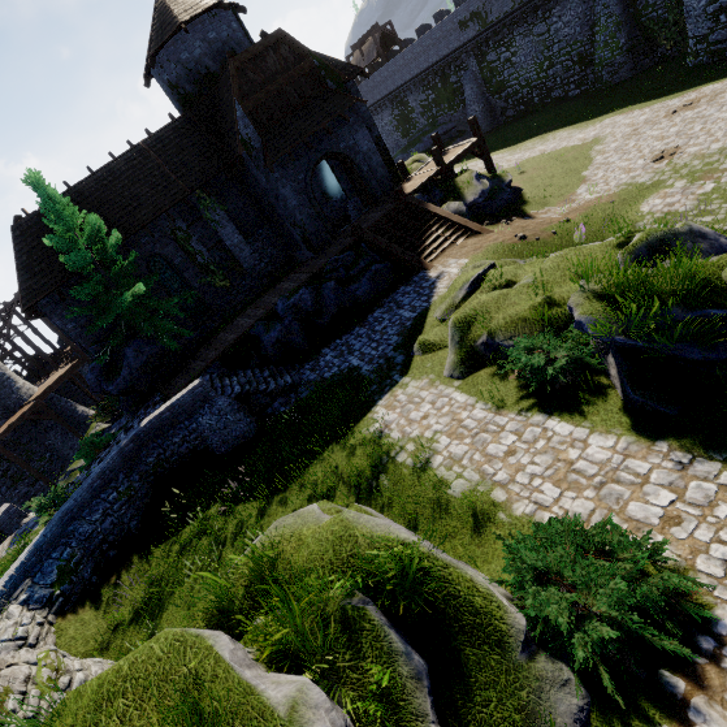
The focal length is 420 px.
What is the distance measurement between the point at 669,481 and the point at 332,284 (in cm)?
1447

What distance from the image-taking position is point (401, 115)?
51.4 meters

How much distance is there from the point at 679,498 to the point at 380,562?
14.0ft

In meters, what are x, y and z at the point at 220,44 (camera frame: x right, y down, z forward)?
(-7.25, -16.03, 21.10)

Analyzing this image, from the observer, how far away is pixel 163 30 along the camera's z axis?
2063 cm

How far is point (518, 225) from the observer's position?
749 inches

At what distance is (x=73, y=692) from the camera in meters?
4.08

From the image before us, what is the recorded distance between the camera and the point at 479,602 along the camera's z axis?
4.99 metres

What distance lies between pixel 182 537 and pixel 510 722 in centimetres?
1035

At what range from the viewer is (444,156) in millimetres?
24340

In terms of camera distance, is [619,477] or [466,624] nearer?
[466,624]

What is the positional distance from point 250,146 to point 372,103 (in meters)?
40.2

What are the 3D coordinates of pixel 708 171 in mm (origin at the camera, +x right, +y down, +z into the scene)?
(12977, -7247, 16560)

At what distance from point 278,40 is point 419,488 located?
69.5ft

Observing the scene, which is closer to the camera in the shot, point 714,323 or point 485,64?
point 714,323

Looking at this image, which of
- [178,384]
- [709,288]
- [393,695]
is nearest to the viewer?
[393,695]

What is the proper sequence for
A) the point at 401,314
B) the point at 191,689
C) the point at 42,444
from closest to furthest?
the point at 191,689 < the point at 401,314 < the point at 42,444

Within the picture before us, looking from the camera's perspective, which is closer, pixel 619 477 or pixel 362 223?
pixel 619 477

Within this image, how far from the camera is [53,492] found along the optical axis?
1284 centimetres

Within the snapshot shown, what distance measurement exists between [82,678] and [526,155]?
34653 millimetres

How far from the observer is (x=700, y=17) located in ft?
81.5

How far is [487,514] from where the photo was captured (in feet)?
24.2

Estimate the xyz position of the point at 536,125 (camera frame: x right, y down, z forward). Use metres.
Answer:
(13.73, -18.97, 34.47)
